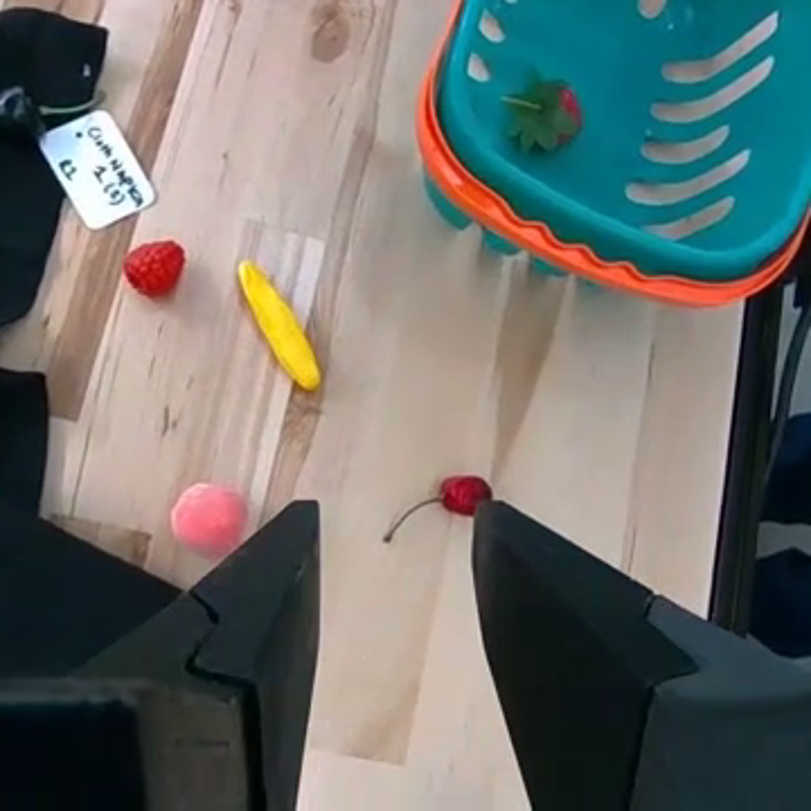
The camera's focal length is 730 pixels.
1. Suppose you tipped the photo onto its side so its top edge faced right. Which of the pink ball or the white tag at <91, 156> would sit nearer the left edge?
The pink ball
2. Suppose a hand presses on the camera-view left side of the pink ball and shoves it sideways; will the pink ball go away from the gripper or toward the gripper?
Toward the gripper
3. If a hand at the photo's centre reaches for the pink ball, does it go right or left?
Left
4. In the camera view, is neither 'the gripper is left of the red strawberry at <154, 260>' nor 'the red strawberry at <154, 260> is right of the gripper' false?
No
